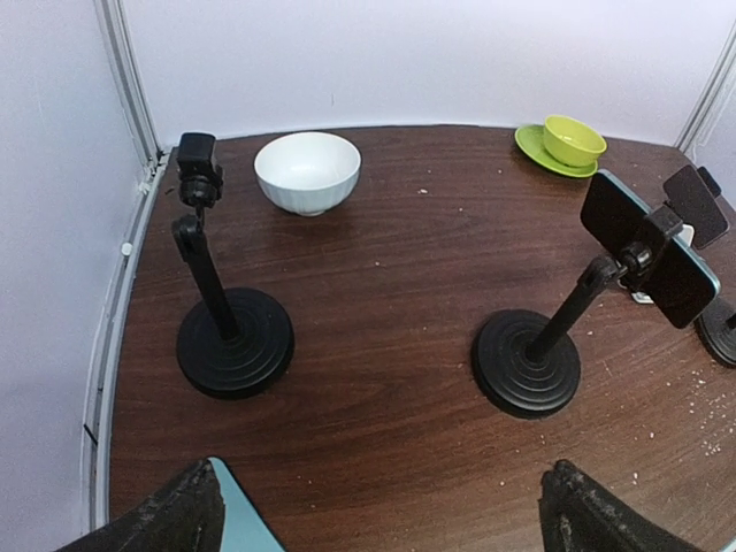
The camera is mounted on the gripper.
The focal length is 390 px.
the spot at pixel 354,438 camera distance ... 0.30 meters
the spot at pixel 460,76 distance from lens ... 0.57 meters
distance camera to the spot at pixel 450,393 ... 0.33 meters
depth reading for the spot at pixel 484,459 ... 0.29 meters
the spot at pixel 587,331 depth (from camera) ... 0.38 meters
